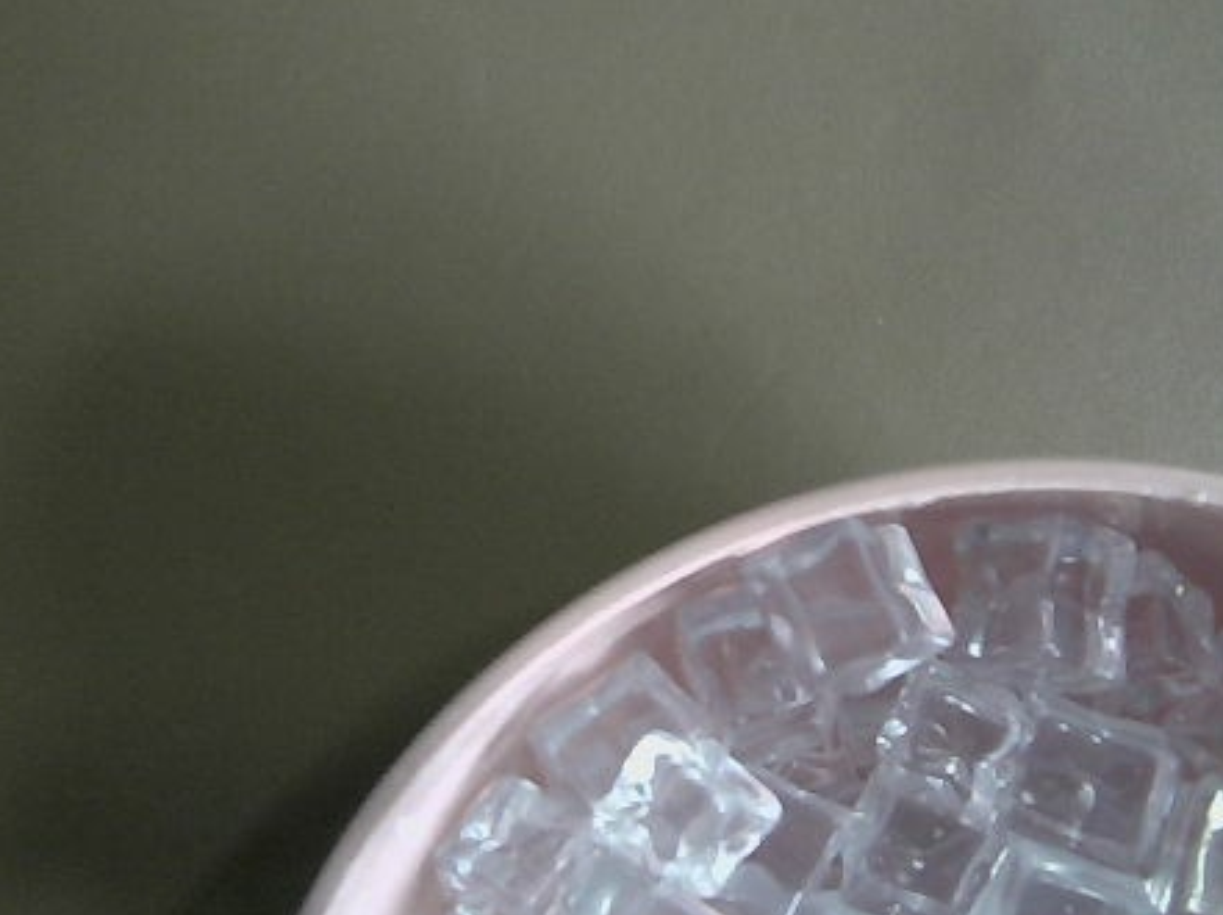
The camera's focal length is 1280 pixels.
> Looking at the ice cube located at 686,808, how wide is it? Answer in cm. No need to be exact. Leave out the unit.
2
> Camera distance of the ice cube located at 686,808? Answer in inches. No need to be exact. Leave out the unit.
8
